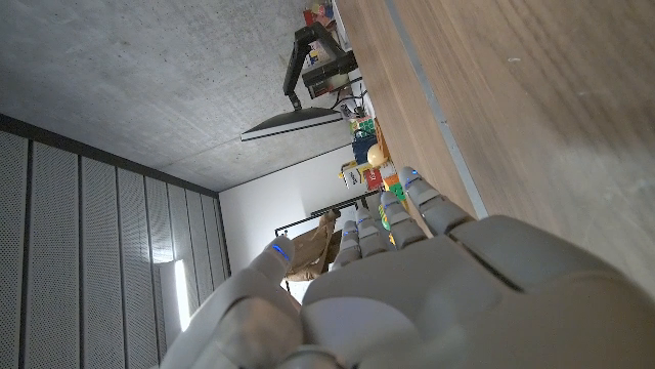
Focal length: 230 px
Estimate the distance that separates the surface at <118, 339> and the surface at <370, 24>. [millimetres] The distance is about 1837 mm.
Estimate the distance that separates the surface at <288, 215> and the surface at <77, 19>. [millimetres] The distance is about 1811 mm.
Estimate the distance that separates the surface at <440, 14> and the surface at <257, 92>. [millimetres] The distance is about 1433 mm.
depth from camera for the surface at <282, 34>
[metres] It's 1.146 m away.
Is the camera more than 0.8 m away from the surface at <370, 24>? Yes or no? No
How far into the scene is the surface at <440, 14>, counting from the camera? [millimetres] It's roughly 187 mm from the lens.
